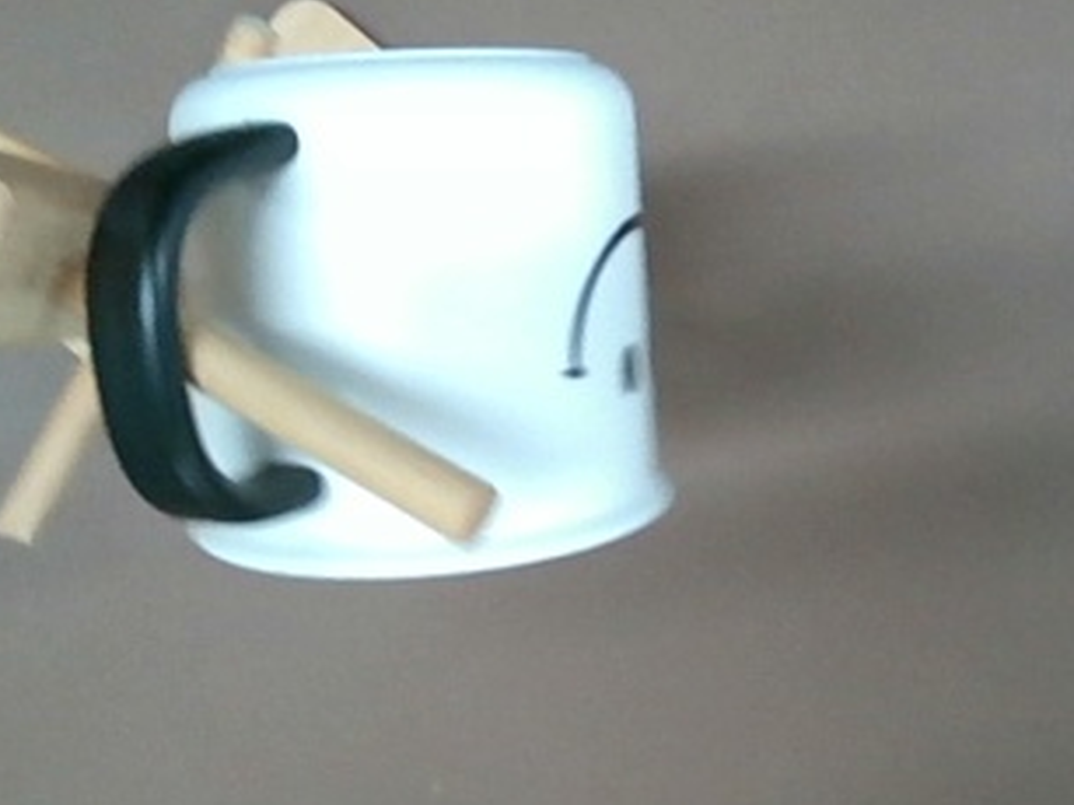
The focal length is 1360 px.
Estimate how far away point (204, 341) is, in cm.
20.3
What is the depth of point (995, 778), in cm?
55.1
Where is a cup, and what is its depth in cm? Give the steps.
Location: (442, 257)
Edges: (403, 49), (434, 574)
Apparent span = √((434 − 403)² + (574 − 49)²) = 526 px
Actual span ≈ 8.5 cm
Depth = focal length × actual span ÷ apparent span = 1360 × 8.5 ÷ 526 = 22.0 cm
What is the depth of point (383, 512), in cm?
21.6
